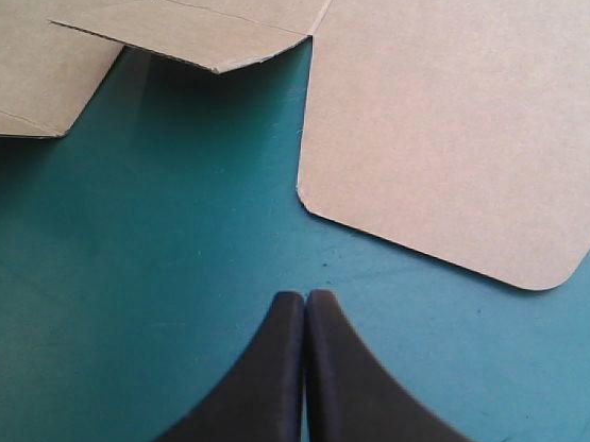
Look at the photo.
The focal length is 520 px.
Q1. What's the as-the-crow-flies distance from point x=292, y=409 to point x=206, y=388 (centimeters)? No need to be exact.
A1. The distance from point x=292, y=409 to point x=206, y=388 is 15 centimeters.

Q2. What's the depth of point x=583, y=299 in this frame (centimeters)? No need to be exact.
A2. The distance between the lens and point x=583, y=299 is 22 centimeters.

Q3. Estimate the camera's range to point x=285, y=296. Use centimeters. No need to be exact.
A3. Point x=285, y=296 appears at a camera distance of 11 centimeters.

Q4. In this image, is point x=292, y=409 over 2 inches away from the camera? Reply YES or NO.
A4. YES.

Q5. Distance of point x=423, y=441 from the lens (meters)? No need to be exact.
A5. Looking through the camera, point x=423, y=441 is about 0.07 meters away.

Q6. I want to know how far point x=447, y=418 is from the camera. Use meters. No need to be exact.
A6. Point x=447, y=418 appears at a camera distance of 0.21 meters.

